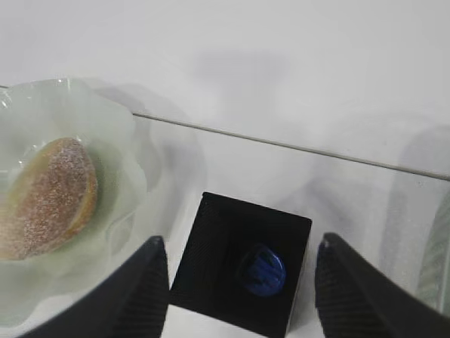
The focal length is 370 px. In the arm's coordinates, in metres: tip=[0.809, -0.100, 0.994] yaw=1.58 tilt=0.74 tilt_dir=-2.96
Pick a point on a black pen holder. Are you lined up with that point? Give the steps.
Black pen holder: at (242, 264)
Spot straight below the gripper: (271, 264)
Offset right in the picture ~ -0.024 m
Offset up in the picture ~ 0.001 m
Picture right, in the arm's axes = (cos(yaw), sin(yaw)) = (cos(1.58), sin(1.58)) = (-0.009, 1.000)
Picture up, in the arm's axes = (-sin(yaw), cos(yaw)) = (-1.000, -0.009)
Move = offset right * picture right + offset up * picture up = -0.024 * (-0.009, 1.000) + 0.001 * (-1.000, -0.009) = (-0.001, -0.024) m
Goal = tip + move = (0.809, -0.100) + (-0.001, -0.024) = (0.808, -0.124) m
Distance to move = sqrt((-0.001)**2 + (-0.024)**2) = 0.024 m
Lined up (within 0.02 m)? 0.024 >= 0.02, so no
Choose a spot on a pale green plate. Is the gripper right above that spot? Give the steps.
Pale green plate: at (129, 162)
Spot straight below the gripper: (271, 264)
Offset right in the picture ~ -0.121 m
Offset up in the picture ~ 0.090 m
Picture right, in the arm's axes = (cos(yaw), sin(yaw)) = (cos(1.58), sin(1.58)) = (-0.009, 1.000)
Picture up, in the arm's axes = (-sin(yaw), cos(yaw)) = (-1.000, -0.009)
Move = offset right * picture right + offset up * picture up = -0.121 * (-0.009, 1.000) + 0.090 * (-1.000, -0.009) = (-0.089, -0.122) m
Goal = tip + move = (0.809, -0.100) + (-0.089, -0.122) = (0.720, -0.222) m
Distance to move = sqrt((-0.089)**2 + (-0.122)**2) = 0.151 m
Lined up (within 0.02 m)? 0.151 >= 0.02, so no
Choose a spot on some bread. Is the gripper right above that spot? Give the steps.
Bread: at (47, 196)
Spot straight below the gripper: (271, 264)
Offset right in the picture ~ -0.180 m
Offset up in the picture ~ 0.059 m
Picture right, in the arm's axes = (cos(yaw), sin(yaw)) = (cos(1.58), sin(1.58)) = (-0.009, 1.000)
Picture up, in the arm's axes = (-sin(yaw), cos(yaw)) = (-1.000, -0.009)
Move = offset right * picture right + offset up * picture up = -0.180 * (-0.009, 1.000) + 0.059 * (-1.000, -0.009) = (-0.057, -0.181) m
Goal = tip + move = (0.809, -0.100) + (-0.057, -0.181) = (0.752, -0.281) m
Distance to move = sqrt((-0.057)**2 + (-0.181)**2) = 0.190 m
Lined up (within 0.02 m)? 0.190 >= 0.02, so no
